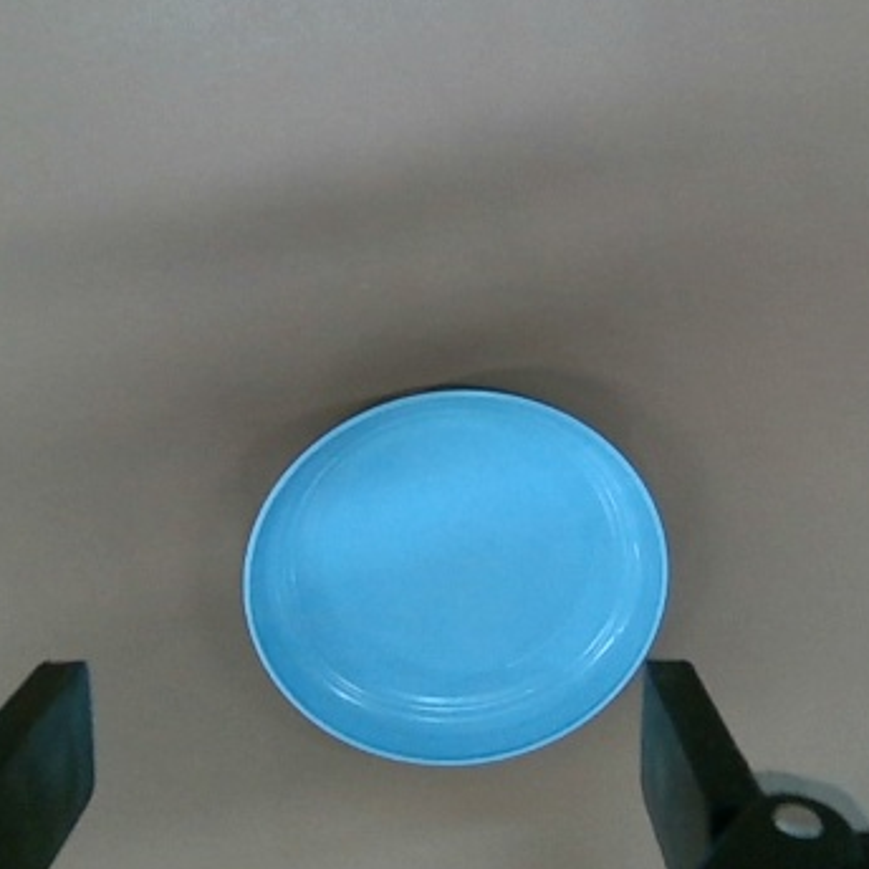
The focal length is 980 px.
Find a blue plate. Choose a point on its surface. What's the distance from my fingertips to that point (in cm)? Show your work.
Where the fingertips would meet: at (368, 686), depth: about 16.4 cm
Blue plate: at (458, 569), depth: about 47.5 cm
Forward = object depth - fingertip depth = 47.5 - 16.4 = 31.1 cm
Right of the fingertips: about 2.4 cm
Down from the fingertips: about 6.1 cm
Total distance = sqrt(forward^2 + right^2 + down^2) = sqrt(31.1^2 + 2.4^2 + 6.1^2) = 31.8 cm
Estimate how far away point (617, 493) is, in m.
0.458
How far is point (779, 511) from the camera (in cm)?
48.0
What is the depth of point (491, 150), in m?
0.424
